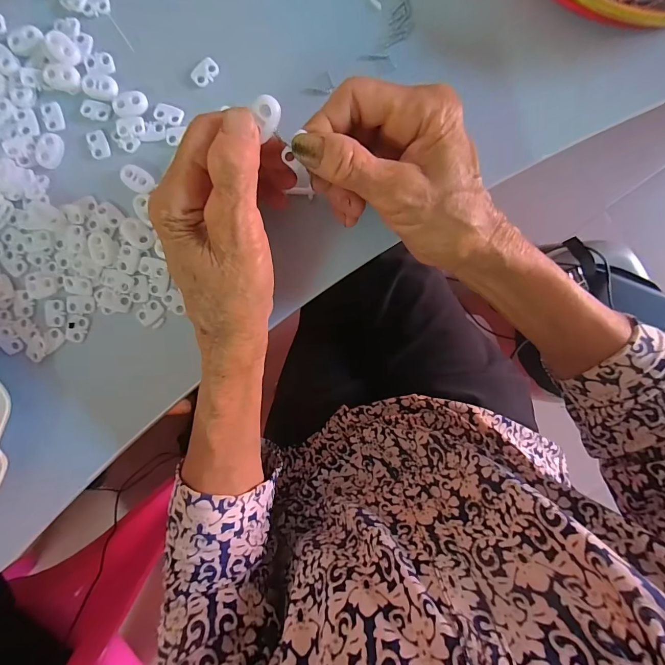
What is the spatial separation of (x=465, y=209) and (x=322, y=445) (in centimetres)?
26.5

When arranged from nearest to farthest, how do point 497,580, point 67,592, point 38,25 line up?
point 497,580
point 38,25
point 67,592

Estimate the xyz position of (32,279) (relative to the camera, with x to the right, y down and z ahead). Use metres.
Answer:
(-0.202, -0.036, 0.246)

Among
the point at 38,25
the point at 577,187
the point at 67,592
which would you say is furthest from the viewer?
the point at 577,187

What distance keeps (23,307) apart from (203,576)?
21.7 cm

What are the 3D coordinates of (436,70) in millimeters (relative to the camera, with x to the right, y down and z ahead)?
(69, -172, 240)

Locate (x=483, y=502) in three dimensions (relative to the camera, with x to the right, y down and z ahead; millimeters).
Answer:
(106, 119, 256)

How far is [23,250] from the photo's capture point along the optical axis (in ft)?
0.800

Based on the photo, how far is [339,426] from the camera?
1.210 feet

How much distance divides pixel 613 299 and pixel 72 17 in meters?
0.761

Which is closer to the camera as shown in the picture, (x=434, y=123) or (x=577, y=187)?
(x=434, y=123)

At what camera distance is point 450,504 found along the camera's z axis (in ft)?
0.889

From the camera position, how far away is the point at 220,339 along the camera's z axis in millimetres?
189

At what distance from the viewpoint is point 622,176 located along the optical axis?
129.7 cm

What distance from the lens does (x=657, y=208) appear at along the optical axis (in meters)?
1.495

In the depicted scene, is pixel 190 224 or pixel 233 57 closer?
pixel 190 224

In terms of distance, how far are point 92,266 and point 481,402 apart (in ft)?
1.164

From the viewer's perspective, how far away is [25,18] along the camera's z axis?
0.775 ft

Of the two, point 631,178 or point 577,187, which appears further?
point 631,178

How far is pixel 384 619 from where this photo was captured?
0.620 ft

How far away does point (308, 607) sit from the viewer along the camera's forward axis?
22.7 cm

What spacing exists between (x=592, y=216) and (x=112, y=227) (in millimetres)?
1205

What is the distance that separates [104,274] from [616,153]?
63.91 inches
